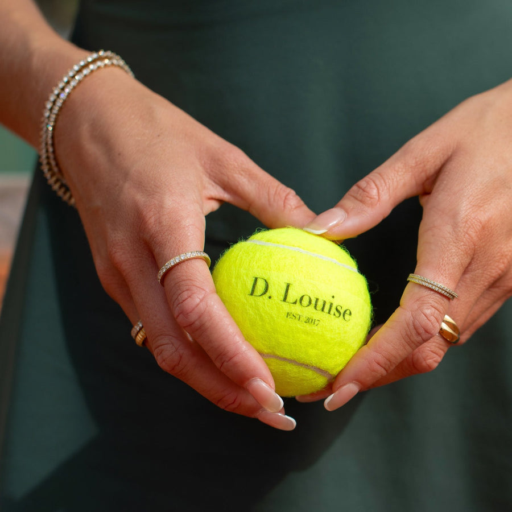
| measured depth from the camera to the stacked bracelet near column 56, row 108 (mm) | 346 |
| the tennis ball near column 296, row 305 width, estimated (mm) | 64 |
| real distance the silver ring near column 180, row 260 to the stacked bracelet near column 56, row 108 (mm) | 109 |
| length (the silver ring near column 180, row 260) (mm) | 20 |
